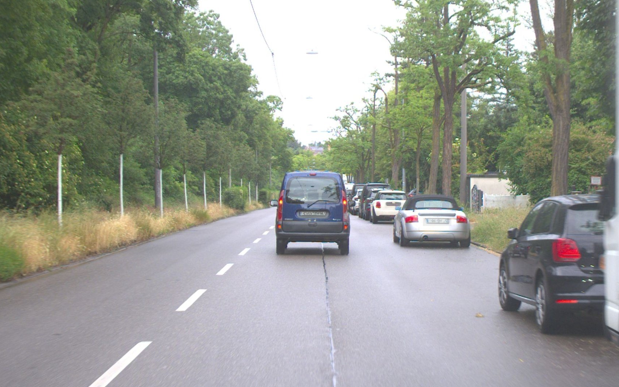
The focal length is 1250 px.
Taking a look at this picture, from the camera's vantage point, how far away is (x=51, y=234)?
889 inches

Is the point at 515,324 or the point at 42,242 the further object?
the point at 42,242

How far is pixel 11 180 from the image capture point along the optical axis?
157 ft

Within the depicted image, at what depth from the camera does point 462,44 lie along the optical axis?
48.0 m

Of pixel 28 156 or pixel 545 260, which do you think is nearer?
pixel 545 260

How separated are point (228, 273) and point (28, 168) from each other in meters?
29.0

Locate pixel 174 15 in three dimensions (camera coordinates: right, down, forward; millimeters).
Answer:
(-7391, -9667, 68376)

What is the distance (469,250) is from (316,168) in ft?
14.6

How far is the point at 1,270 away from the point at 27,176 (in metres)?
29.1

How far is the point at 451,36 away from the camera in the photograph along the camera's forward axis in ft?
161

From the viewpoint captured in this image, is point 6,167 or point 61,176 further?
point 61,176

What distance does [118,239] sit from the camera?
30.3 m

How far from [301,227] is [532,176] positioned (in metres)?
30.7

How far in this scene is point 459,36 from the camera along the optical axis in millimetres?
47988

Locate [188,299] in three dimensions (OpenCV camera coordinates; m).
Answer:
(-1.59, 1.38, 16.37)

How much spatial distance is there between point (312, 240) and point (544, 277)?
45.8 feet

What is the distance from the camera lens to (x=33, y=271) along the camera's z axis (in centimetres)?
2139

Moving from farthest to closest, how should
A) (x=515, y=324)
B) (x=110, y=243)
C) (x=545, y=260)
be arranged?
1. (x=110, y=243)
2. (x=515, y=324)
3. (x=545, y=260)

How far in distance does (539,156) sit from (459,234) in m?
19.5

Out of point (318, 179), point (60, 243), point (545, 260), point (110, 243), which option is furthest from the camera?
point (110, 243)

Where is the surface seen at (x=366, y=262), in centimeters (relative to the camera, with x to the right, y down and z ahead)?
(111, 133, 2435)

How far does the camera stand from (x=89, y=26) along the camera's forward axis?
217 ft

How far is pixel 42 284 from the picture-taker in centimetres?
1951
